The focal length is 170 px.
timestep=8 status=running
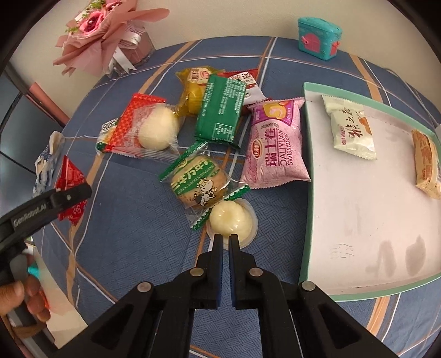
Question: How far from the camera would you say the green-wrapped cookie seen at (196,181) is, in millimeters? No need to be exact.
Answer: That's 156mm.

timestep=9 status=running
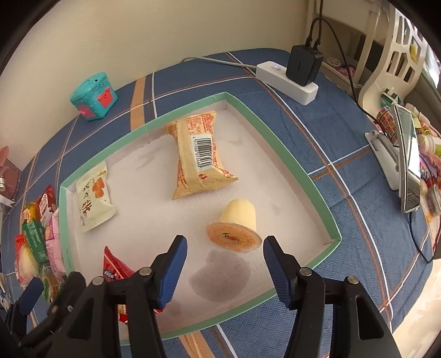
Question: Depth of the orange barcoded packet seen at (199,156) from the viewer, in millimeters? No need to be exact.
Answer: The camera is 154mm from the orange barcoded packet seen at (199,156).

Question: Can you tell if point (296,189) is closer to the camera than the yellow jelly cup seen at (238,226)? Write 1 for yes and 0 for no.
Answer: 0

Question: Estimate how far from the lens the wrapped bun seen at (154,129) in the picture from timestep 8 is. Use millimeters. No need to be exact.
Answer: I'd say 170mm.

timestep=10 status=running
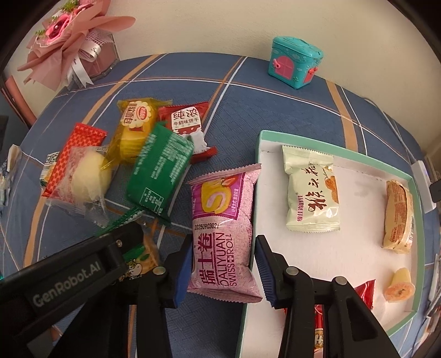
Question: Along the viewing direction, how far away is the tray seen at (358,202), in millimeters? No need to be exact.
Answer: It's roughly 160mm from the lens.

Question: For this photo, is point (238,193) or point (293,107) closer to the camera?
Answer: Point (238,193) is the nearer one.

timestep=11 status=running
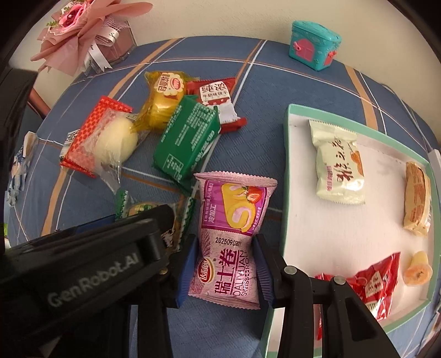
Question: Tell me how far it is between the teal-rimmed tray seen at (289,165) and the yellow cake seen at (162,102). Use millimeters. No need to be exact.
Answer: ~133mm

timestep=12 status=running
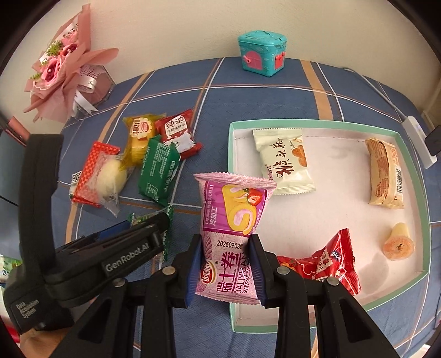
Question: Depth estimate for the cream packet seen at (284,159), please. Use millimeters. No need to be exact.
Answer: Roughly 179mm from the viewpoint.

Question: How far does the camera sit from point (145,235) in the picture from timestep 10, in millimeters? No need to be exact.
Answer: That's 144mm.

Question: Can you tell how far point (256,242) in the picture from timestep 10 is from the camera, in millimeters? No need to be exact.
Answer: Maybe 108mm.

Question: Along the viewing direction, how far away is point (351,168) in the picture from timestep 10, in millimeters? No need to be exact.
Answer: Its depth is about 174mm.

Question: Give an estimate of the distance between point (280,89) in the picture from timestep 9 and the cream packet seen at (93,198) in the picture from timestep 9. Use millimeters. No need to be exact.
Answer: Roughly 337mm.

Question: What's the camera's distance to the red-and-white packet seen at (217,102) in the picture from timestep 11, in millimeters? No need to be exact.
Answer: I'd say 161mm.

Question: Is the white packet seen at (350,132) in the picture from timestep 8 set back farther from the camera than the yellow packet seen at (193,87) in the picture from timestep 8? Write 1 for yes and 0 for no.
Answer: 0

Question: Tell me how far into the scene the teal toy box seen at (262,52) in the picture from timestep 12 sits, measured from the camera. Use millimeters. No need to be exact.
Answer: The depth is 223mm.

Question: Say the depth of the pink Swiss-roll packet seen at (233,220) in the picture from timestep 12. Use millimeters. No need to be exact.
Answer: About 116mm.

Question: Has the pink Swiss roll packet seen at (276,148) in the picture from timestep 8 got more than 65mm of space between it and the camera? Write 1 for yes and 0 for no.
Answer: 1

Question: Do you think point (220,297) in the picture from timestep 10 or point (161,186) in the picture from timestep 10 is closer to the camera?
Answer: The closer one is point (220,297) in the picture from timestep 10.

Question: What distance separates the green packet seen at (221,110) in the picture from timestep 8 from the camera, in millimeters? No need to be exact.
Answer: Roughly 158mm.

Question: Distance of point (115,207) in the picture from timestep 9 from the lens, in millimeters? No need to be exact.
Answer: Its depth is about 183mm.

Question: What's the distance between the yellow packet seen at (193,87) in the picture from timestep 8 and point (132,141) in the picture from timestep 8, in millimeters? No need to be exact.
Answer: The distance is about 98mm.

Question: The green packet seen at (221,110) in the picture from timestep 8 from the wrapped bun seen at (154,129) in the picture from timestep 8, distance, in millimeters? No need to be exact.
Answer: It comes to 77mm.

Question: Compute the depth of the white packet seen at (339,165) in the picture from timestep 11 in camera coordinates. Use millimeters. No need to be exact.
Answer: It's about 131mm away.

